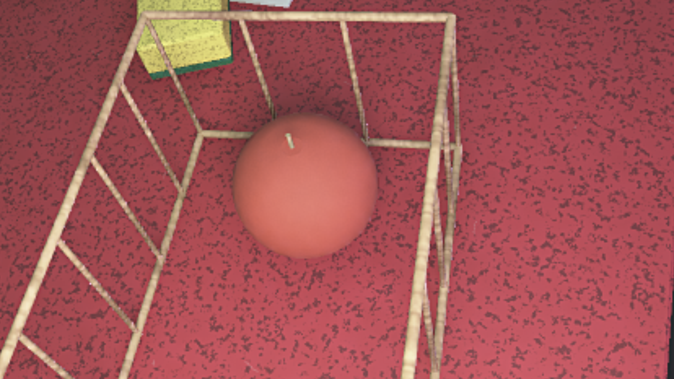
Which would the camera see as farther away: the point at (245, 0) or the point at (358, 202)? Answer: the point at (245, 0)
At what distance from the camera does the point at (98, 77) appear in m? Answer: ~0.579 m
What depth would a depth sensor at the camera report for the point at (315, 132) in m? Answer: ~0.430 m
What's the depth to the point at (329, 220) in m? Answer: ~0.423 m
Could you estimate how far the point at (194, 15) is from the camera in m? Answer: ~0.430 m
